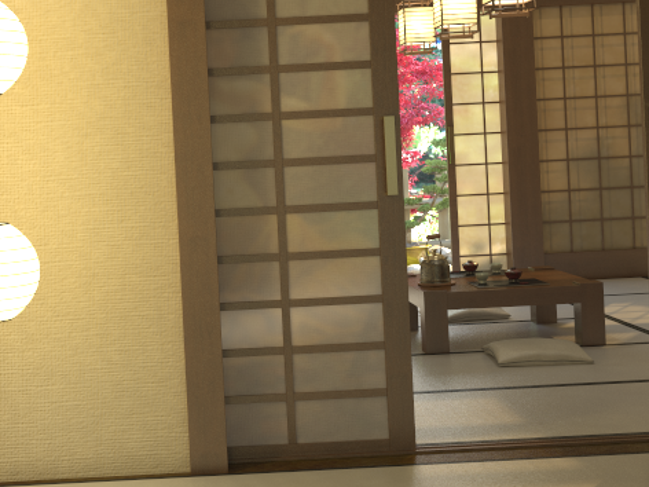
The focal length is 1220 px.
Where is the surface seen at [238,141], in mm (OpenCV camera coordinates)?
(-329, -393, 4660)

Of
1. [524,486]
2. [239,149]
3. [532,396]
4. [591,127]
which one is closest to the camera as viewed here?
[524,486]

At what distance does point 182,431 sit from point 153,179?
0.95 m

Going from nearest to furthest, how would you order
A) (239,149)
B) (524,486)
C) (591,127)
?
1. (524,486)
2. (239,149)
3. (591,127)

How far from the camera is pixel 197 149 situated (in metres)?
4.47

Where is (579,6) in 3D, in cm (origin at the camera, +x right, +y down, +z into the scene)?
(206, -193, 1011)

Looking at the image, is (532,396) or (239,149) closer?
(239,149)

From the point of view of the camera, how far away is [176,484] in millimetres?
4392

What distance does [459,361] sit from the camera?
6.69 metres

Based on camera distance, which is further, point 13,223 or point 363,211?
point 363,211

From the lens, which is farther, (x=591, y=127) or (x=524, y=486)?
(x=591, y=127)

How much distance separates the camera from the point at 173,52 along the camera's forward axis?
174 inches

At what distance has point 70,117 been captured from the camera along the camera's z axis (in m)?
4.45

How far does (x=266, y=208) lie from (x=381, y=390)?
0.83 meters

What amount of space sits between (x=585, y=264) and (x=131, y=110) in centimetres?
643

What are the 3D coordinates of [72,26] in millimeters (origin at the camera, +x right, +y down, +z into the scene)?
(-934, -803, 4426)

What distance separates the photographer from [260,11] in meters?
4.64

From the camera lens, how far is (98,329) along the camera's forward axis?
4520mm

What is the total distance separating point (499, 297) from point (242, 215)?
2.64 m

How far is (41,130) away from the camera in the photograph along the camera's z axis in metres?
4.44

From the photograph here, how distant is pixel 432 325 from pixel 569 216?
11.9 ft

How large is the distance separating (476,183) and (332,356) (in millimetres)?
5670

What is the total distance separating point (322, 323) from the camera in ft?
15.6
